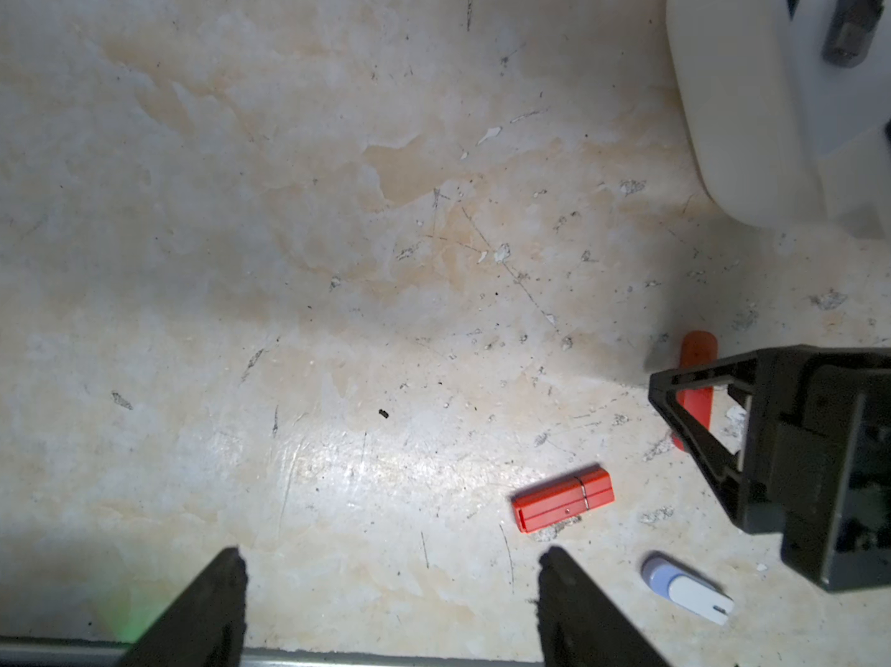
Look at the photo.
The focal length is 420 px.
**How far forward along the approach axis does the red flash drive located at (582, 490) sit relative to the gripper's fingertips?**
0.104 m

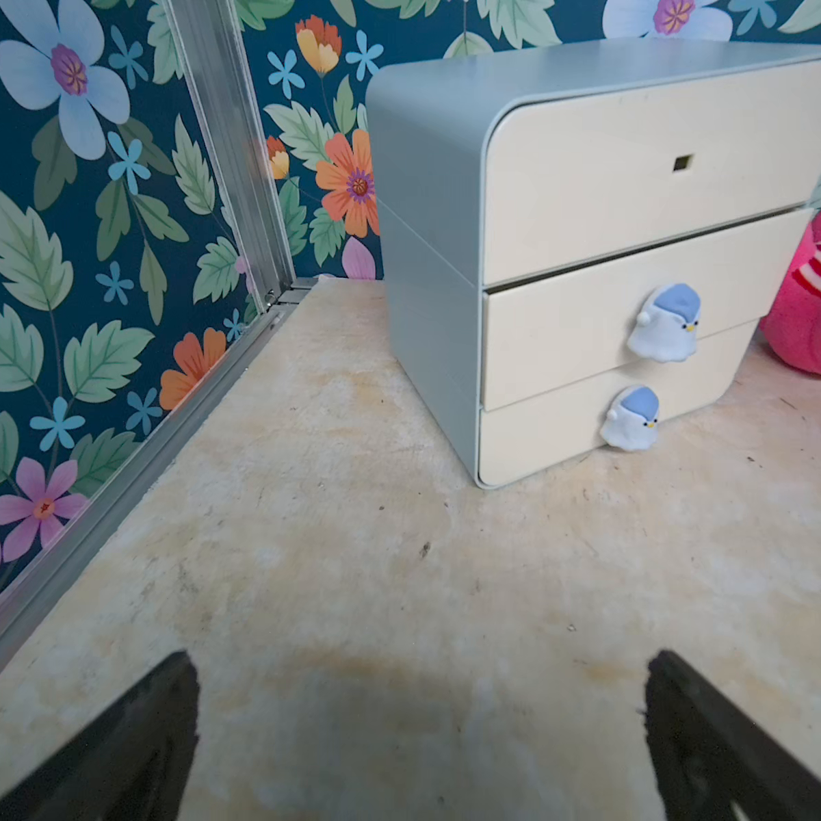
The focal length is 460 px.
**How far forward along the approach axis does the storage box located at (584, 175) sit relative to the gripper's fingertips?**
0.116 m

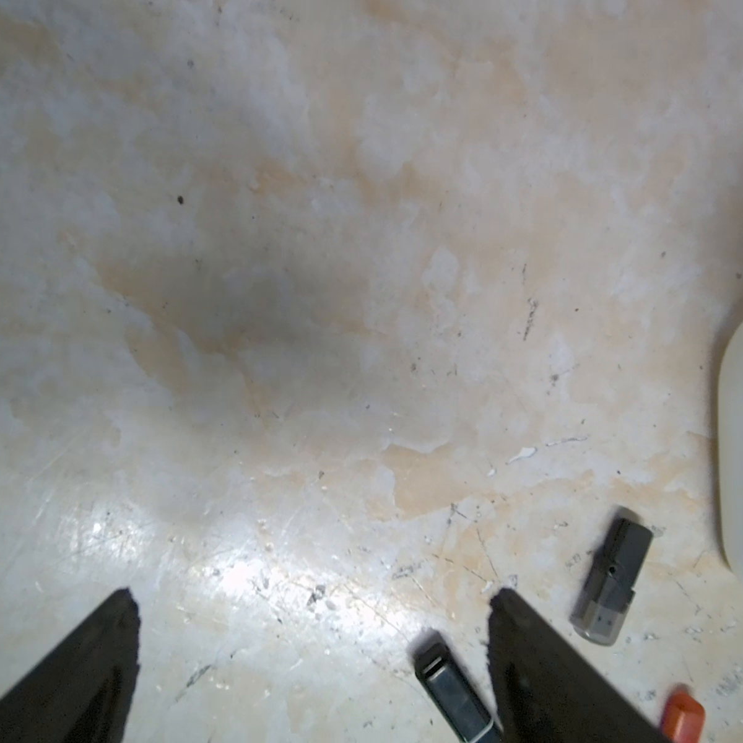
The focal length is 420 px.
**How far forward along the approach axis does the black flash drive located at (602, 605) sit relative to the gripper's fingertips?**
0.059 m

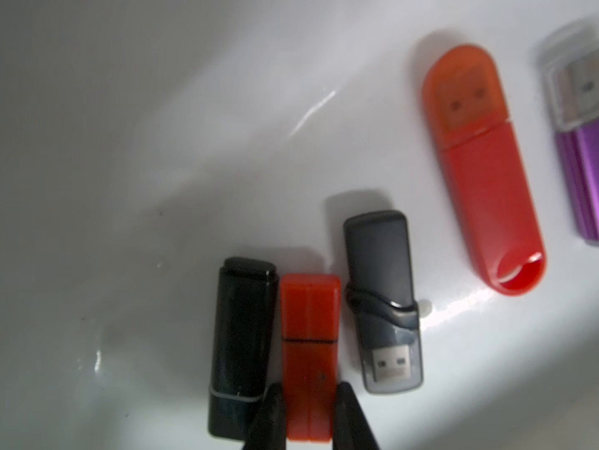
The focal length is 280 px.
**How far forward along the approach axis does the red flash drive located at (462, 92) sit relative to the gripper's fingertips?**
0.015 m

